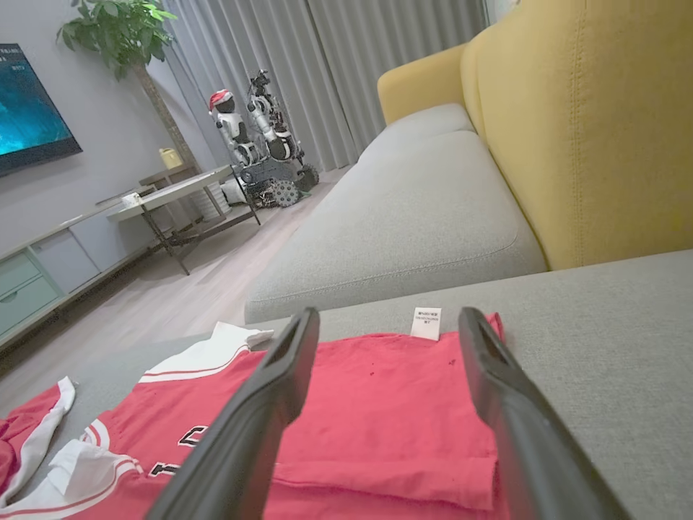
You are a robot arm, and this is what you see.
* **camera range to the spot at <30, 145> (m):** 2.40
* **viewer distance to the spot at <402, 62> (m):** 3.24
* **range to the spot at <106, 282> (m):** 2.79
* **farther from viewpoint the spot at <89, 219> vs the spot at <162, 226>:** spot at <162, 226>
* **closer to camera (the spot at <347, 21> vs the spot at <294, 134>):** spot at <347, 21>
* **line length the spot at <402, 62> to the spot at <294, 134> (m):** 1.23
* **the spot at <106, 282> to the spot at <347, 21> dist (m):** 2.88
